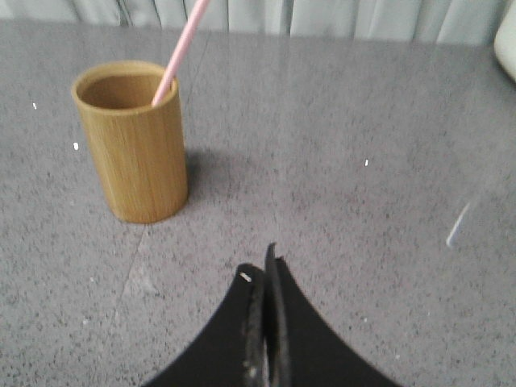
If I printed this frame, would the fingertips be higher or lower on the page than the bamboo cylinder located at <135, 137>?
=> lower
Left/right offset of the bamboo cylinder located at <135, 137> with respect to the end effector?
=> left 98 millimeters
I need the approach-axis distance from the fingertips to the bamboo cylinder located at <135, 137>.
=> 202 millimeters
